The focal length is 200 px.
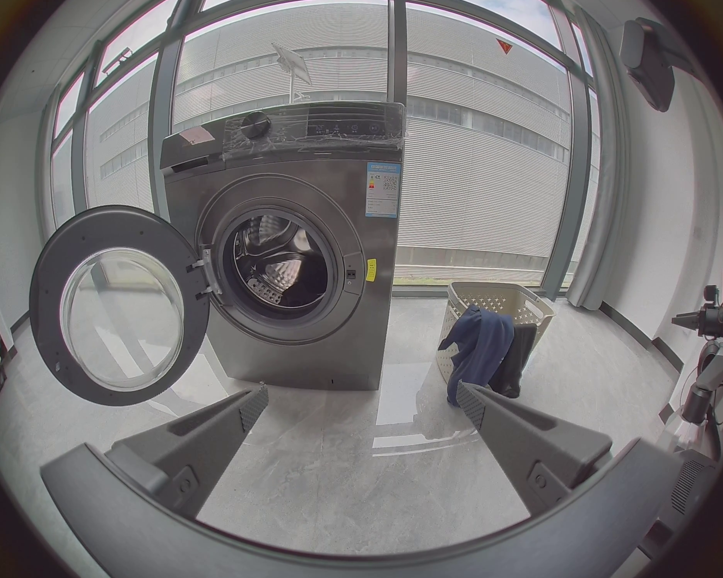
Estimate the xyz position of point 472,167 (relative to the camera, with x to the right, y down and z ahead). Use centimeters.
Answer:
(69.6, -76.0, 104.0)

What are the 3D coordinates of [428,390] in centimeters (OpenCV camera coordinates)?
(25.8, 39.0, 70.2)

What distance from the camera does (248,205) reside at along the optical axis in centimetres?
39.3

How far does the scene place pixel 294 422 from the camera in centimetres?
57.0

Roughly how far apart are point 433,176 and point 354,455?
1379mm

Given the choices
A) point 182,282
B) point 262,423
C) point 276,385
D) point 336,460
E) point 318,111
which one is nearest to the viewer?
point 318,111

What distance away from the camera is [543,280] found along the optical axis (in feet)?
4.70

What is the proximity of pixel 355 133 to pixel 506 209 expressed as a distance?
4.471 feet

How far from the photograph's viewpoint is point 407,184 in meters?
1.09

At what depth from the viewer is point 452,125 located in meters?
0.92

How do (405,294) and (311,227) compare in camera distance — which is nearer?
(311,227)

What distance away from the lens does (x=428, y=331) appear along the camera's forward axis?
40.33 inches

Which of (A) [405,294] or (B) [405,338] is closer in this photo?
(B) [405,338]

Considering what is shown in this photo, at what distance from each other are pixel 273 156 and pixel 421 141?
3.317 feet

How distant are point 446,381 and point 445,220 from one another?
3.144 feet

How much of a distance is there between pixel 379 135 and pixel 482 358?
2.005 ft

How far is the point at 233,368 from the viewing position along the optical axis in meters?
0.64

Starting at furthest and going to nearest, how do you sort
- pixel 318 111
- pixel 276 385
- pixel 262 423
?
pixel 276 385 > pixel 262 423 > pixel 318 111

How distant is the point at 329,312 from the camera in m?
0.52

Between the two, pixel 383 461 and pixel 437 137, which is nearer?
pixel 383 461

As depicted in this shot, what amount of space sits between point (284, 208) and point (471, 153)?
1.23 m

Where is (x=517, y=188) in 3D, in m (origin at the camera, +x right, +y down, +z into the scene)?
(1.090, -0.700, 1.093)

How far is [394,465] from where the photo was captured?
1.512 feet
